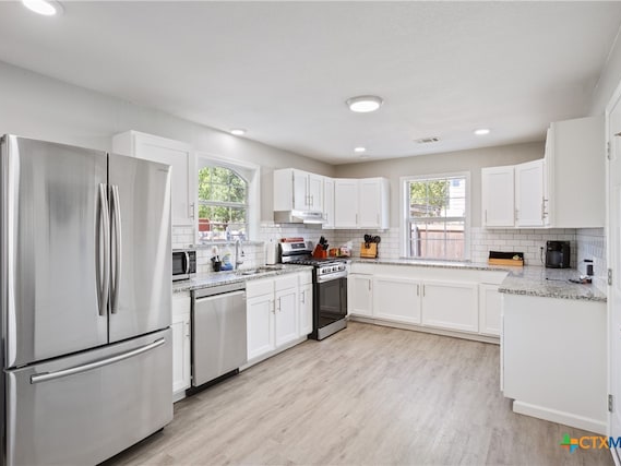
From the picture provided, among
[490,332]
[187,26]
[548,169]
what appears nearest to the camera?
[187,26]

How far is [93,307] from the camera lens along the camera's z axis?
1956mm

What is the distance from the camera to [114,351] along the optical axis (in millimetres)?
2046

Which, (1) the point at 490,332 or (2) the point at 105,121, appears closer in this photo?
(2) the point at 105,121

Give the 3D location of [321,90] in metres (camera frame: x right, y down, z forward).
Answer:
(0.08, -1.12, 2.83)

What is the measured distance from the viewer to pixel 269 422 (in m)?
2.52

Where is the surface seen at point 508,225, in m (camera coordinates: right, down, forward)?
(2.35, -0.09, 4.37)

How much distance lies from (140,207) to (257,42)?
1216 millimetres

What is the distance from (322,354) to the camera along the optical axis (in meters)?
3.90

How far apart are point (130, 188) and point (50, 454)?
1.45m

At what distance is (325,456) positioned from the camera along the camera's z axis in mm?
2153

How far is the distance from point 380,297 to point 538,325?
2452 millimetres

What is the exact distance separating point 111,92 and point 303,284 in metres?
2.69

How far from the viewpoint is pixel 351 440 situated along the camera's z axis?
2322 mm

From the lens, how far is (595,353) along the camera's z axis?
7.86 ft

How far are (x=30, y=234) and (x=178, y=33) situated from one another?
4.31ft

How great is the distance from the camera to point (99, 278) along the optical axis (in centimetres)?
198

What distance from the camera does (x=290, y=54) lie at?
225cm

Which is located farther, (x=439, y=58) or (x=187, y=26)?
(x=439, y=58)

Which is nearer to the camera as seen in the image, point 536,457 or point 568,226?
point 536,457

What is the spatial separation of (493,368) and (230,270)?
2802 mm

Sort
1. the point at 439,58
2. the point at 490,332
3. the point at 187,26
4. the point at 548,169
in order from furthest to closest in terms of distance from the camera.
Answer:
the point at 490,332 → the point at 548,169 → the point at 439,58 → the point at 187,26

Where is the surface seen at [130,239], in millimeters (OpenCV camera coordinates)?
(-1083, 39, 2156)
